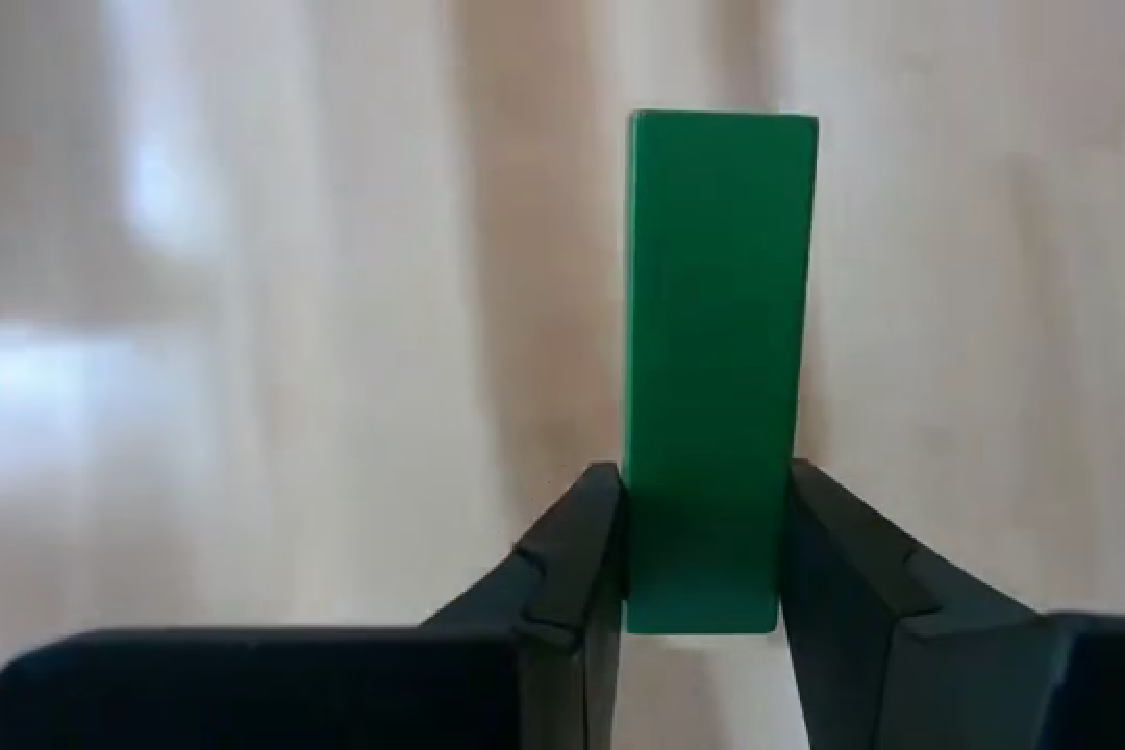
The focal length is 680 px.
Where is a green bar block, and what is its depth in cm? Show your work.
Location: (719, 165)
Edges: (707, 632), (723, 114)
Apparent size = sqrt((723 - 707)^2 + (632 - 114)^2) = 518 px
Actual size: about 7.0 cm
Depth = focal length * actual size / apparent size = 680 * 7.0 / 518 = 9.2 cm
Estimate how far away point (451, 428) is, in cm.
18.6
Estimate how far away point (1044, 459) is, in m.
0.158
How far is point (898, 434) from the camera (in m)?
0.164
